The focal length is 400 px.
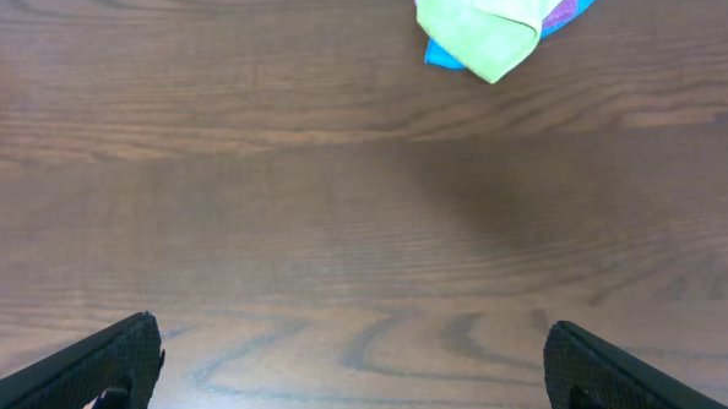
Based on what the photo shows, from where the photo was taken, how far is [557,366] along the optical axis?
3.60 inches

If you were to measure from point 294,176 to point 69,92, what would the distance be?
298 millimetres

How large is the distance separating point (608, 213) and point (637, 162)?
6.8cm

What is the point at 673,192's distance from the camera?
0.400 m

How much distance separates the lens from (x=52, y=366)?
0.217 feet

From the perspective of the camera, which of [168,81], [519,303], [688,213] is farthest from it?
[168,81]

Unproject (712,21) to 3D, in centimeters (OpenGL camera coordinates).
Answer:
(40.0, 21.1, -47.0)

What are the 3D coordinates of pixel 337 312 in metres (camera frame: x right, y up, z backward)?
(-0.024, -0.100, -0.366)

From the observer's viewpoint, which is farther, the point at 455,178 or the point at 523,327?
the point at 455,178

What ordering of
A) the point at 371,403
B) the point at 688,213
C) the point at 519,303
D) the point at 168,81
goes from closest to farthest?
the point at 371,403, the point at 519,303, the point at 688,213, the point at 168,81

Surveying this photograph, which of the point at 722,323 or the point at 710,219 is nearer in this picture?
the point at 722,323

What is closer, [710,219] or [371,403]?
[371,403]

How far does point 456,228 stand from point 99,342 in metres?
0.346

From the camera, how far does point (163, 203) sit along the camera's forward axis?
0.403 meters

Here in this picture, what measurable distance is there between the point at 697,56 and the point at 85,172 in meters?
0.688

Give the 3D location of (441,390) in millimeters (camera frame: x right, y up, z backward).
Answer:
(67, -160, -344)

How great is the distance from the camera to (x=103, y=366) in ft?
0.237

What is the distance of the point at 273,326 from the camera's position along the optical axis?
14.27 inches

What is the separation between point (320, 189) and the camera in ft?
1.334

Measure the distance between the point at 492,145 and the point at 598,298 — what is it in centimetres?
17.6

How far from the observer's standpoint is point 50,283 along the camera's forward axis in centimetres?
37.8

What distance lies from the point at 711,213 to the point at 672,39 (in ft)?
0.686

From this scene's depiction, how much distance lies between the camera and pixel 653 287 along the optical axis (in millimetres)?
370
